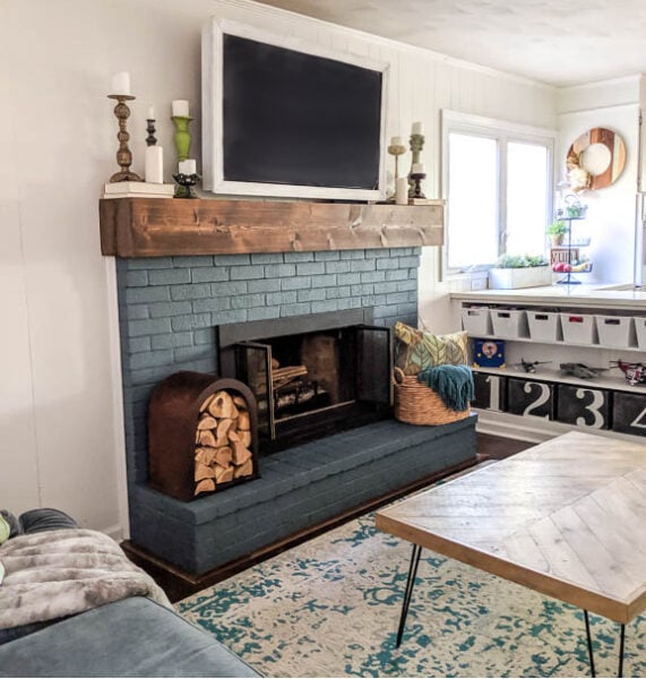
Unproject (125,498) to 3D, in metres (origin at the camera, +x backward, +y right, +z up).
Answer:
(-3.04, -0.82, -0.66)

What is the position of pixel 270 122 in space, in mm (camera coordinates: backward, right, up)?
(-3252, -232, 965)

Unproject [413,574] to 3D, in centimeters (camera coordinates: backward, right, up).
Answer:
(-228, 28, -73)

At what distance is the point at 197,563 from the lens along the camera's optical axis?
2.72 meters

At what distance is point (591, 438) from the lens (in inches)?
121

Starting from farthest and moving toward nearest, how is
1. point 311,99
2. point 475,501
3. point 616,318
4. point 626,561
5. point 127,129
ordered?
point 616,318 > point 311,99 > point 127,129 > point 475,501 > point 626,561

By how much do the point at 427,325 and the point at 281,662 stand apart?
2.73m

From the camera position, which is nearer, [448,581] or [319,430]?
[448,581]

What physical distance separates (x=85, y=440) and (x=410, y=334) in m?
1.79

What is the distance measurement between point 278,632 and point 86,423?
3.82 feet

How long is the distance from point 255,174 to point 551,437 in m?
2.42

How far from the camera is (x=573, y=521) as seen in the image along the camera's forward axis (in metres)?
2.22

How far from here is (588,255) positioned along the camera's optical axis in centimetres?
555

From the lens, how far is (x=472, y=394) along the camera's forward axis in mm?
3881

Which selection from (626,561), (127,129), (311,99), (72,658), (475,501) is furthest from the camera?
(311,99)

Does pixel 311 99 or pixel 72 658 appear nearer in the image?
pixel 72 658

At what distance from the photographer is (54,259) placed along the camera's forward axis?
2.77m

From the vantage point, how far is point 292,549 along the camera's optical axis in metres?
2.94

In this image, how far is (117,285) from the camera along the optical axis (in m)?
2.92

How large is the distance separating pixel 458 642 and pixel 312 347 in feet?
6.28

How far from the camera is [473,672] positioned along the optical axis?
2111 millimetres

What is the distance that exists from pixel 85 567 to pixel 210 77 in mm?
2017

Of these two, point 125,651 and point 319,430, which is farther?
point 319,430
